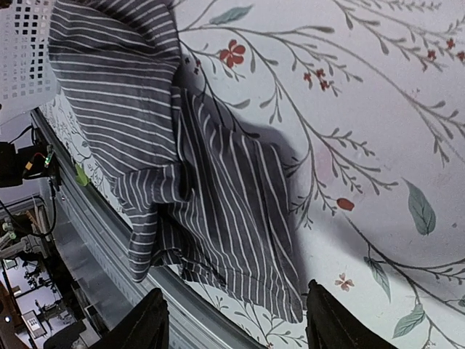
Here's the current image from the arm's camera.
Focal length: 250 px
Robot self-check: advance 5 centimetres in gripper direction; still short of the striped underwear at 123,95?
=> yes
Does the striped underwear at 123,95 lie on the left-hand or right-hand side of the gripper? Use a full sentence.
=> The striped underwear at 123,95 lies to the gripper's left.
